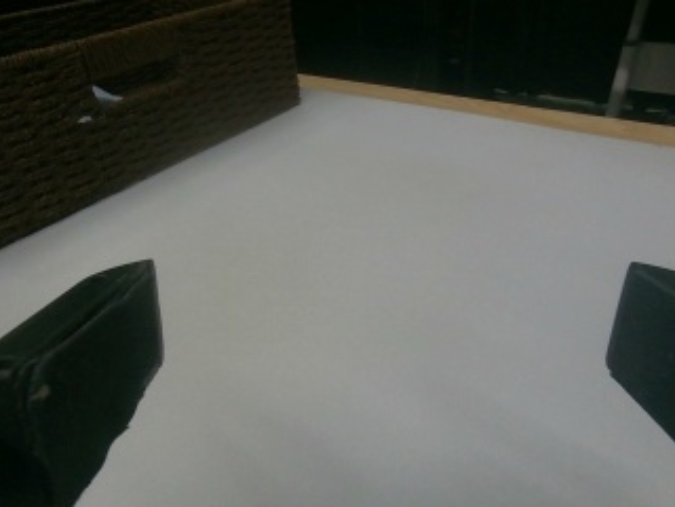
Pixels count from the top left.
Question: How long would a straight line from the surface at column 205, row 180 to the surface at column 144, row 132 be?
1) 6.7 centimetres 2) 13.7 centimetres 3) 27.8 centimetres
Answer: 1)

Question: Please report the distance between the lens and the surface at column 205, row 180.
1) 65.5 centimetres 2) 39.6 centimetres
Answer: 2)

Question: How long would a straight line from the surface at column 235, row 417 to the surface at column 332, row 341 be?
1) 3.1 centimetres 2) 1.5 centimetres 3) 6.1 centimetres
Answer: 3)

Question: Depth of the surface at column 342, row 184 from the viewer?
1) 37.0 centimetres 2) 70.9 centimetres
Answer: 1)

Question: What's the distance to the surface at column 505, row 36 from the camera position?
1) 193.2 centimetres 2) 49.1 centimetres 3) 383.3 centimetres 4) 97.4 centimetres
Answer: 1)

